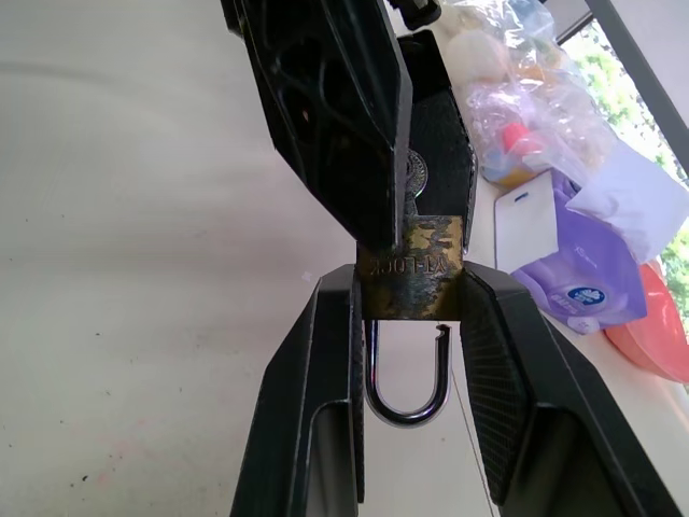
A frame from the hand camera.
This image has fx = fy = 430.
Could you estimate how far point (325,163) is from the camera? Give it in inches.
It's roughly 3.3 inches from the lens.
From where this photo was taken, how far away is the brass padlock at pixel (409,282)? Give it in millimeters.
Depth: 93 millimeters.
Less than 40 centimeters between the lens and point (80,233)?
yes
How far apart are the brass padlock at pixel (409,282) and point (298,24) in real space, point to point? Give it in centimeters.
I get 5.4 centimeters.
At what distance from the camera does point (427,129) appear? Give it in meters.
The depth is 0.117 meters.
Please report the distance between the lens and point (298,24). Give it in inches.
Roughly 2.8 inches from the viewpoint.
